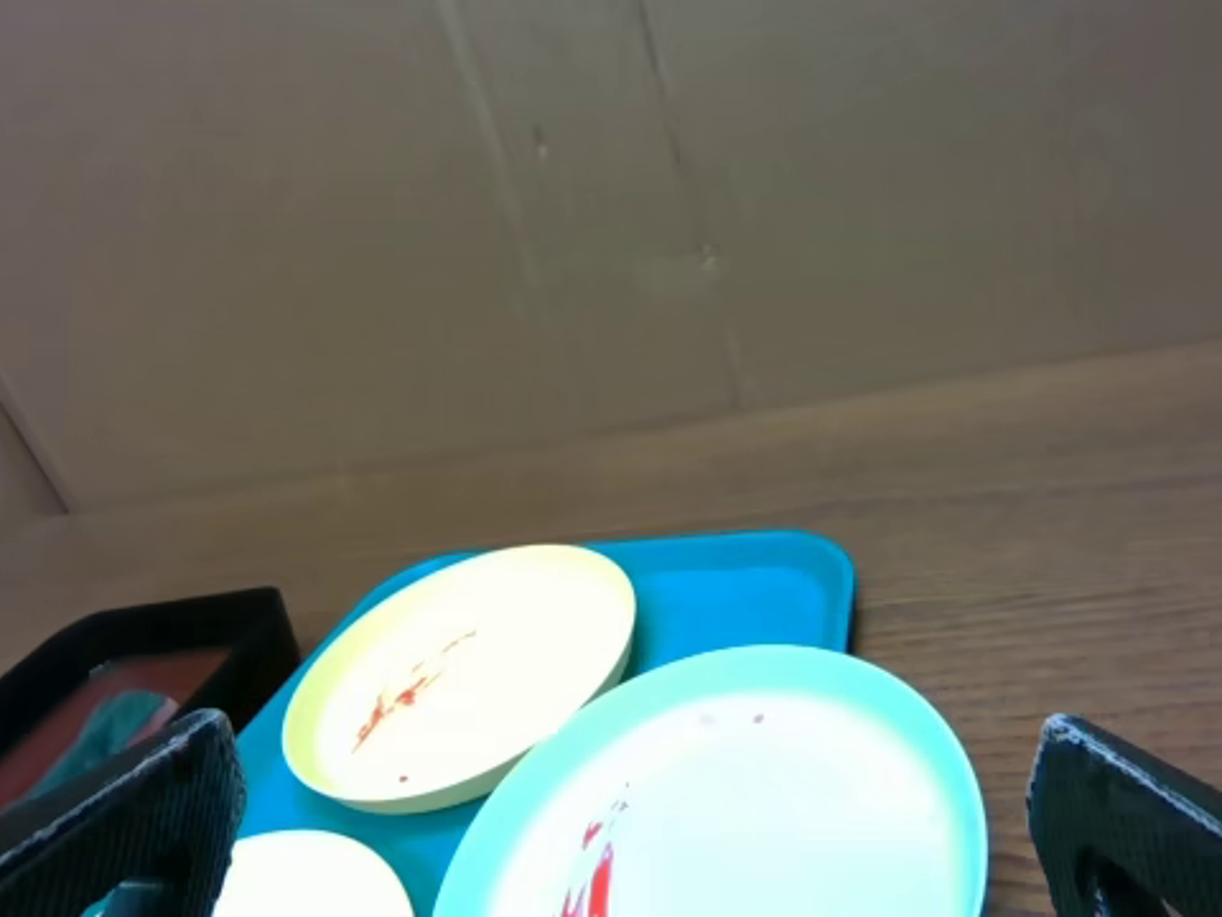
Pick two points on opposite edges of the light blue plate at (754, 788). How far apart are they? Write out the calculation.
True size ≈ 17.4 cm
Edge pixels: (505, 781), (976, 781)
Apparent size = 976 − 505 = 471 px
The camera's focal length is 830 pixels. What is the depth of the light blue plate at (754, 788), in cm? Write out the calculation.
Depth = focal length × true size ÷ apparent size = 830 × 17.4 ÷ 471 = 30.7 cm
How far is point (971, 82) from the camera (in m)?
0.517
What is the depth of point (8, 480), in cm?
93.6
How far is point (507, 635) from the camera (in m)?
0.453
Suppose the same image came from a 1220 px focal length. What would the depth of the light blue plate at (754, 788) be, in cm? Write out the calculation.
Depth = focal length × true size ÷ apparent size = 1220 × 17.4 ÷ 471 = 45.1 cm
